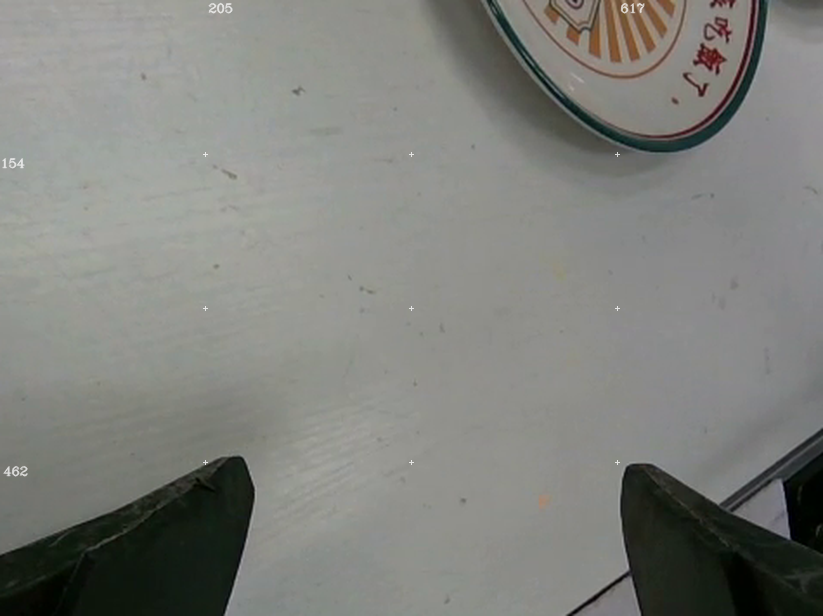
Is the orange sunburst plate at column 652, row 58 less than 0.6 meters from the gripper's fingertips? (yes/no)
Yes.
